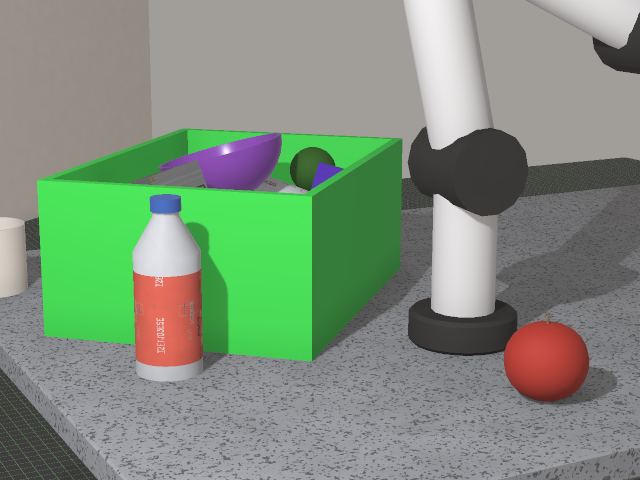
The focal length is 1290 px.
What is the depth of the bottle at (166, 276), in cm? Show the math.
True size ≈ 17.9 cm
Edge pixels: (164, 194), (170, 380)
Size in the image = √((170 − 164)² + (380 − 194)²) = 186 px
Depth = focal length × true size / size in the image = 1290 × 17.9 / 186 = 124.1 cm
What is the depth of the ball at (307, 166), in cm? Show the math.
True size ≈ 5.3 cm
Edge pixels: (293, 181), (324, 151)
Size in the image = √((324 − 293)² + (181 − 151)²) = 43 px
Depth = focal length × true size / size in the image = 1290 × 5.3 / 43 = 159.0 cm
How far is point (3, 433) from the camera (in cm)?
326.7
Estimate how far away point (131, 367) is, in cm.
128.7
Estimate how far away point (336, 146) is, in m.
1.657
